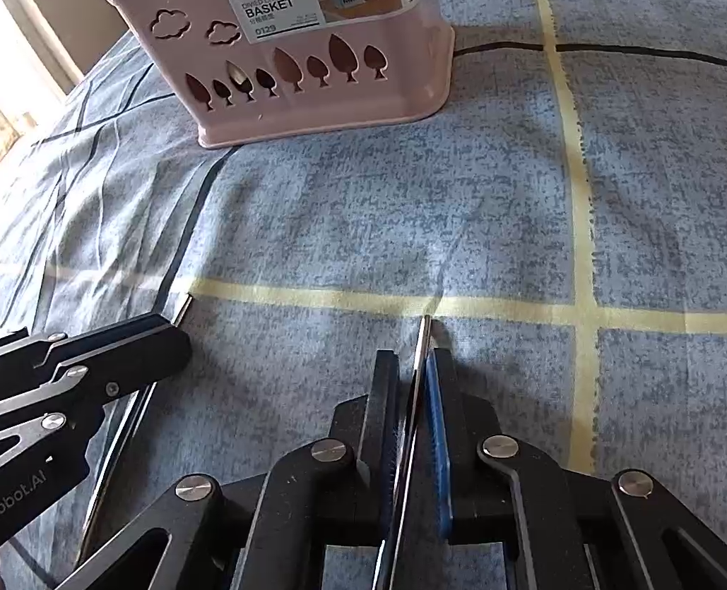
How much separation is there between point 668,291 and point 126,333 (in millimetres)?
189

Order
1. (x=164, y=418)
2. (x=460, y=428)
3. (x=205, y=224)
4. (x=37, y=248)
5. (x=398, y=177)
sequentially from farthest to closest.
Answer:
(x=37, y=248) → (x=205, y=224) → (x=398, y=177) → (x=164, y=418) → (x=460, y=428)

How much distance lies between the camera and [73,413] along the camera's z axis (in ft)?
0.35

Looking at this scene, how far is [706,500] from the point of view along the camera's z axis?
0.08 m

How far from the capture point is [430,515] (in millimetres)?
108

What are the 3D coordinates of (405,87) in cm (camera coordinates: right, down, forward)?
(1.8, -9.3, 17.9)

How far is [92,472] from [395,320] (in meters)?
0.14

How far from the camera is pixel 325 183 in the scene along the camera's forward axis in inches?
7.11

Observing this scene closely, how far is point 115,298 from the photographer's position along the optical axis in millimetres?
190

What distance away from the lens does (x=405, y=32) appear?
0.513 ft

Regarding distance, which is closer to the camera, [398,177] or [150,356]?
[150,356]

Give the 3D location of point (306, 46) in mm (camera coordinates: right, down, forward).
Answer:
(-27, -108, 167)

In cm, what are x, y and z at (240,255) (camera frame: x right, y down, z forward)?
(-5.1, -1.6, 17.6)

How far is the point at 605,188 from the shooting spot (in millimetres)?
136

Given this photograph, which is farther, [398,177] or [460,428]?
[398,177]

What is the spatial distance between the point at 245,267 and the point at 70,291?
0.13 meters

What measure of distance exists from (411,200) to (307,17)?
90mm

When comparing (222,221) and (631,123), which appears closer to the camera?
(631,123)

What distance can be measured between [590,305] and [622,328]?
1.2cm

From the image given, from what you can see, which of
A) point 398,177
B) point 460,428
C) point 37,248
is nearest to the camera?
point 460,428

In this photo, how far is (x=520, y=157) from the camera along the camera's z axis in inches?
6.09

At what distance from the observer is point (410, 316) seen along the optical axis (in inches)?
5.47

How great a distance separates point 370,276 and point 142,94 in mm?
295
